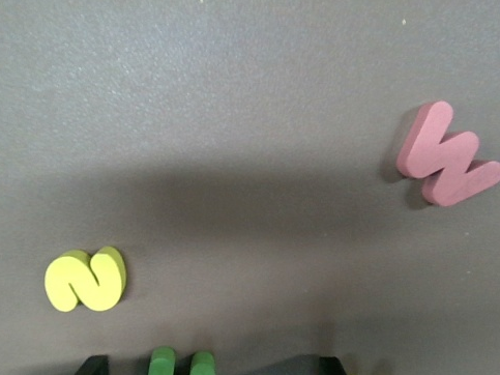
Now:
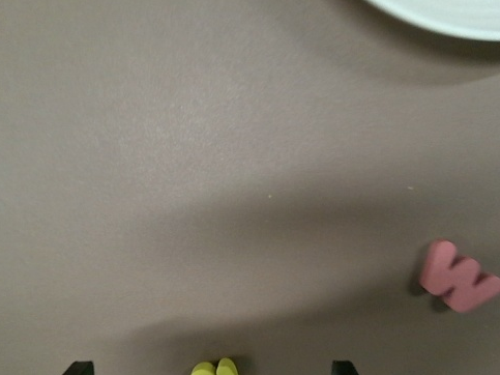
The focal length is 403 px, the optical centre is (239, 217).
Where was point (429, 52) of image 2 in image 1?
out of view
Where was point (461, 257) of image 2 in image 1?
[457, 129]
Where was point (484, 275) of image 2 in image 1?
[482, 160]
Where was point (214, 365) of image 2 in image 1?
[90, 254]
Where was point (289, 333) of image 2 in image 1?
[207, 217]
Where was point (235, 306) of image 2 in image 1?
[131, 167]
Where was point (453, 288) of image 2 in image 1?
[441, 171]
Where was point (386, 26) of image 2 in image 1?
out of view
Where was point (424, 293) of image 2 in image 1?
[401, 178]
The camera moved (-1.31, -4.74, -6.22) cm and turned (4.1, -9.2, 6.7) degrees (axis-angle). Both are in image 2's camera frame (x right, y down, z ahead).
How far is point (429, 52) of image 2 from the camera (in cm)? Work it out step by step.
In image 1: out of view, so can't triangulate
Depth by eye ≈ 17.8 cm
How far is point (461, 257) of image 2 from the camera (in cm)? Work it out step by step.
In image 1: (457, 129)
Lens distortion: small
With the camera's turn undone = (457, 129) rotated by (-4.1, 9.2, -6.7) degrees = (533, 120)
Disparity in y = 120 − 257 = -137 px
Pixels from centre = 120 − 217 = -97 px
Depth = (focal length × move down − pixels from centre × move ahead) ÷ disparity = (403 × (-4.74) − (-97) × (-6.22)) ÷ (-137) = (-1910.22 − 603.34) ÷ (-137) = -2513.56 ÷ (-137) = 18.3 cm
